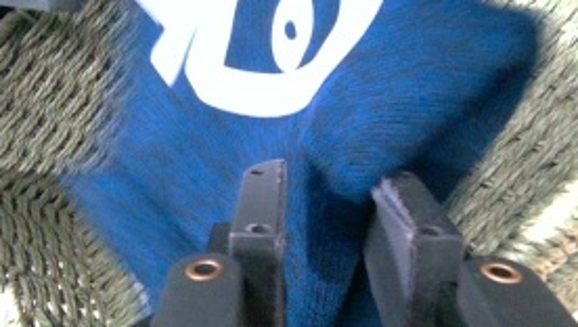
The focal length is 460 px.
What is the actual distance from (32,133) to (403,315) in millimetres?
280

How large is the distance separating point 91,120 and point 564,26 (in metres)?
0.275

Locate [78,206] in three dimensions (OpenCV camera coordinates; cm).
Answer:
(-15.7, 3.2, 33.5)

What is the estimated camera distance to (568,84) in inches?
7.84

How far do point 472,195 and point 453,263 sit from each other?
14.2 centimetres

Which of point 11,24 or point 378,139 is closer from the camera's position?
point 378,139

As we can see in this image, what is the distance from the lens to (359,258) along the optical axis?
4.19 inches

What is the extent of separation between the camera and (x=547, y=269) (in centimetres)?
7.6

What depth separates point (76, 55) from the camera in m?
0.269

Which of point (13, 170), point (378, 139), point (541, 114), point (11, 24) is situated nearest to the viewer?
point (378, 139)

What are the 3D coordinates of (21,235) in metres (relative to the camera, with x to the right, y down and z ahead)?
(-0.166, 0.045, 0.278)

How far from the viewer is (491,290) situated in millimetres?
63

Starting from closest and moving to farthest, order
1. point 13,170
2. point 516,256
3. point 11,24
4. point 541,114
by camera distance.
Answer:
point 516,256 → point 541,114 → point 11,24 → point 13,170

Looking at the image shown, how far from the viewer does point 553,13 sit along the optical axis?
0.702ft

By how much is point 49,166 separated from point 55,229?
0.044 metres

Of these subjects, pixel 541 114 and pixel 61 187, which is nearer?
pixel 541 114

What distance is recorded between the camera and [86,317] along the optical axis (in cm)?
26.4

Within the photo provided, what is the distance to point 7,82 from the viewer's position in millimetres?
257

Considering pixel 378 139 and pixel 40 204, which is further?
pixel 40 204

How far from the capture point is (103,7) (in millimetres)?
261

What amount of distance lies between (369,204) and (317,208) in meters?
0.013

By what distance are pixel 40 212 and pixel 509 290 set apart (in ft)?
1.041

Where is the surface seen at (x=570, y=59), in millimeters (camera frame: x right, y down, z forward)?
(124, -46, 203)
